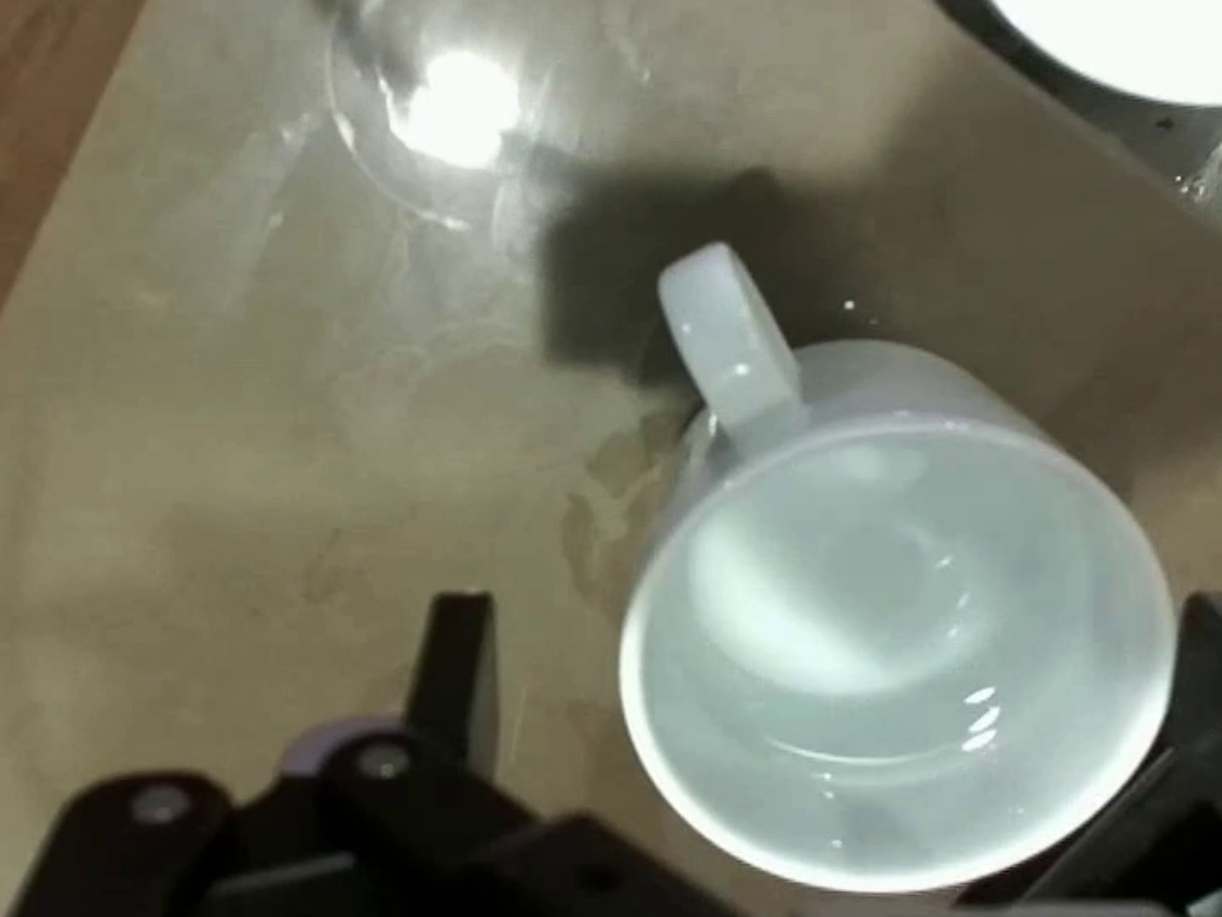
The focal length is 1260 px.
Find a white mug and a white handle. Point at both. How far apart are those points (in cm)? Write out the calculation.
White mug: pixel (900, 628), depth ~ 22.3 cm
White handle: pixel (725, 333), depth ~ 19.9 cm
Offset across the image ~ 5.9 cm
Depth offset = 22.3 - 19.9 = 2.4 cm
Total distance = sqrt(offset across the image**2 + depth offset**2) = sqrt(5.9**2 + 2.4**2) = 6.4 cm
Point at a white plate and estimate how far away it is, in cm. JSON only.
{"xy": [1212, 2], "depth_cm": 34.0}
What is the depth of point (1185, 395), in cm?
25.7
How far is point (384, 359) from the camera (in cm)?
26.2
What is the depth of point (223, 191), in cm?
24.9
